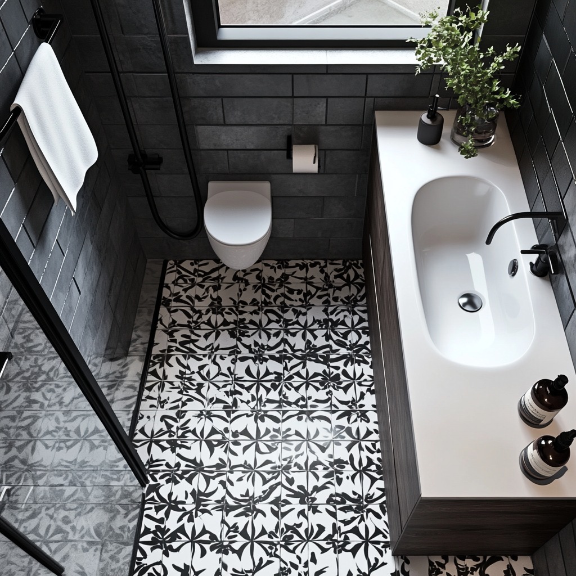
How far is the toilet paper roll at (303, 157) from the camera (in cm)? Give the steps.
Edges: (305, 144), (305, 173)
True size ≈ 12.0 cm
Apparent size = 173 - 144 = 29 px
Focal length ≈ 600 px
Depth = focal length * true size / apparent size = 600 * 12.0 / 29 = 248.3 cm
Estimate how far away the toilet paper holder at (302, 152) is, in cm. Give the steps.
Edges: (292, 137), (292, 172)
True size ≈ 14.6 cm
Apparent size = 172 - 137 = 35 px
Depth = focal length * true size / apparent size = 600 * 14.6 / 35 = 250.3 cm
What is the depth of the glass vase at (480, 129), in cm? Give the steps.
Edges: (452, 125), (495, 131)
True size ≈ 16.1 cm
Apparent size = sqrt((495 - 452)^2 + (131 - 125)^2) = 43 px
Depth = focal length * true size / apparent size = 600 * 16.1 / 43 = 224.7 cm
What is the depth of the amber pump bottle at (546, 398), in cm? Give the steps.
Edges: (566, 376), (525, 423)
True size ≈ 16.0 cm
Apparent size = sqrt((566 - 525)^2 + (423 - 376)^2) = 62 px
Depth = focal length * true size / apparent size = 600 * 16.0 / 62 = 154.8 cm
